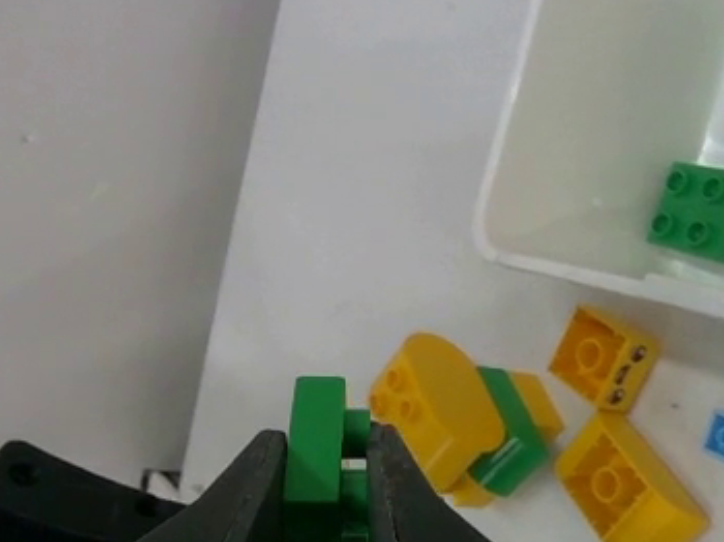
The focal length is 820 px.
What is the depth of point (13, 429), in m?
0.715
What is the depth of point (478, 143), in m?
0.433
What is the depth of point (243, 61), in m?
0.750
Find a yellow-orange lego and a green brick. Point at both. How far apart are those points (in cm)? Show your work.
Yellow-orange lego: at (627, 491), depth ≈ 30.3 cm
Green brick: at (710, 212), depth ≈ 28.6 cm
Difference across the image ≈ 10.4 cm
Depth difference = 30.3 − 28.6 = 1.7 cm
Total distance = √(difference across the image² + depth difference²) = √(10.4² + 1.7²) = 10.5 cm
